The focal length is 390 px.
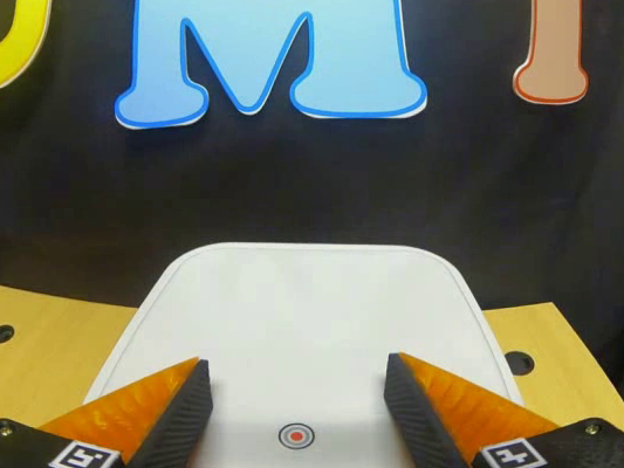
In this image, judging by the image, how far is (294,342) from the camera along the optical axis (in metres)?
0.20

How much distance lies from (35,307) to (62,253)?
0.586 feet

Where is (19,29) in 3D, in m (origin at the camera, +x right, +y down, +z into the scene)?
(-0.374, -0.291, 0.292)

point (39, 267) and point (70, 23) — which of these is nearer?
point (70, 23)

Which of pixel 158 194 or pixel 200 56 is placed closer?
pixel 200 56

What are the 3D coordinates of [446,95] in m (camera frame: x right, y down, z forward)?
(0.159, -0.180, 0.385)

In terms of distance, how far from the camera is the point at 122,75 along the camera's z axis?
13.96 inches

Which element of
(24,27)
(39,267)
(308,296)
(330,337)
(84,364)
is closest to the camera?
(330,337)

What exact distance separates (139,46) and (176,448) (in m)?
0.42

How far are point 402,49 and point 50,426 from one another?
0.42 metres

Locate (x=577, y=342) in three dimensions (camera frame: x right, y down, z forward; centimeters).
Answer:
(45.9, 22.0, 49.7)

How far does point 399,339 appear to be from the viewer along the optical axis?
19.5 centimetres

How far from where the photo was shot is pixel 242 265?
25.7 centimetres

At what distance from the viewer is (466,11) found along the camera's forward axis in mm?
330

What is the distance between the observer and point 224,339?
19.3cm

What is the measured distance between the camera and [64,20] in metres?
0.31

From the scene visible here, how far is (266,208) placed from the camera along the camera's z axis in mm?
454

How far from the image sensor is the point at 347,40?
33.1 cm

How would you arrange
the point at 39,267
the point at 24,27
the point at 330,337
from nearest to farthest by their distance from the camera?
the point at 330,337, the point at 24,27, the point at 39,267

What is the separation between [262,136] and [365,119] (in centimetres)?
11.5

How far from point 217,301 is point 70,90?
14.63 inches

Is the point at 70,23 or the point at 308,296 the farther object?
the point at 70,23

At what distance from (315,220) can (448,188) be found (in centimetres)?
17.9
